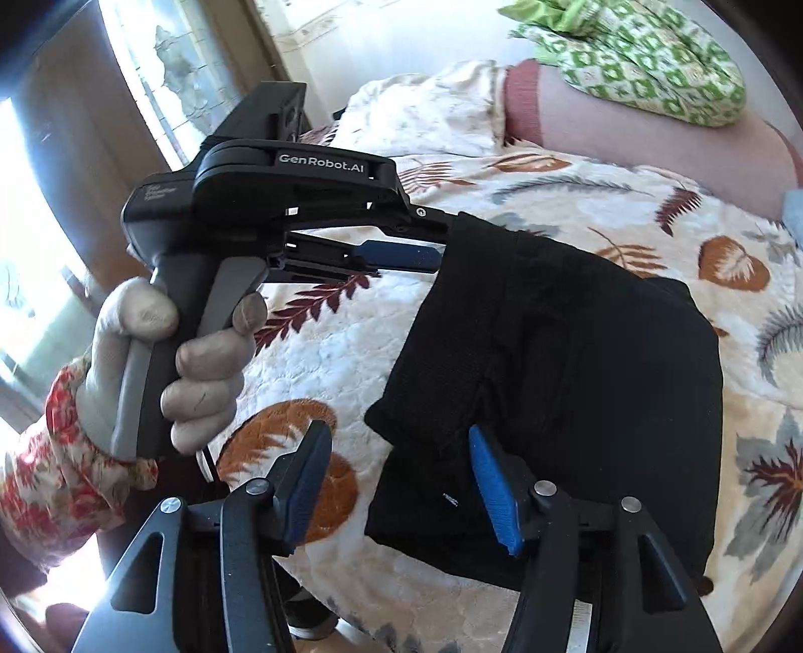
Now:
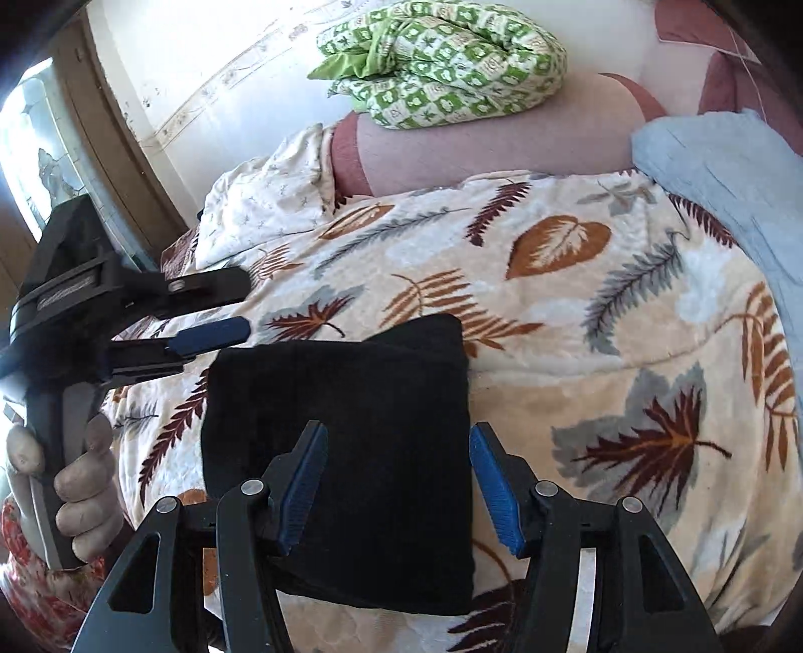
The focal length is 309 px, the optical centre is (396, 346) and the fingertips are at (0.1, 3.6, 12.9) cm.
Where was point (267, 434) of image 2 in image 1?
[526, 346]
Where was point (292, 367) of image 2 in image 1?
[575, 271]
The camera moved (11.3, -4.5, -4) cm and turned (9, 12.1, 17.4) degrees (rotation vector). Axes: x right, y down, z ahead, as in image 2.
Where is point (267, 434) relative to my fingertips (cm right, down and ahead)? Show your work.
In image 1: (526, 346)
Lens distortion: too large to triangulate
Depth by eye ~ 17.5 cm
Right of the camera ~ -8.1 cm
Down from the camera ~ 5.4 cm
Offset = (right, down, depth) - fingertips = (-8.1, 5.4, 17.5) - (0.1, 3.6, 12.9) = (-8.2, 1.8, 4.6) cm
Between the fingers? no
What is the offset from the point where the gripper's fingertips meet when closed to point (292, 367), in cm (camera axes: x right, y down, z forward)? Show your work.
In image 1: (575, 271)
Lens distortion: too large to triangulate
Depth by eye ~ 19.3 cm
Right of the camera ~ -6.8 cm
Down from the camera ~ 1.4 cm
Offset = (right, down, depth) - fingertips = (-6.8, 1.4, 19.3) - (0.1, 3.6, 12.9) = (-6.9, -2.2, 6.4) cm
Between the fingers? no
